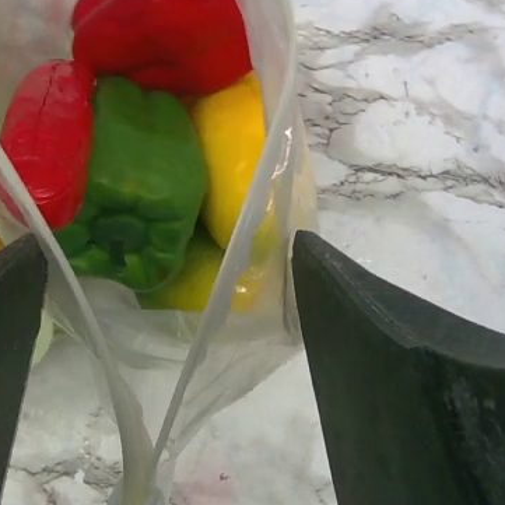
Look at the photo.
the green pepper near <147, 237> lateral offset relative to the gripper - 0.010 m to the left.
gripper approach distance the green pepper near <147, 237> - 0.035 m.
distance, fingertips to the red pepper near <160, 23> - 0.104 m.
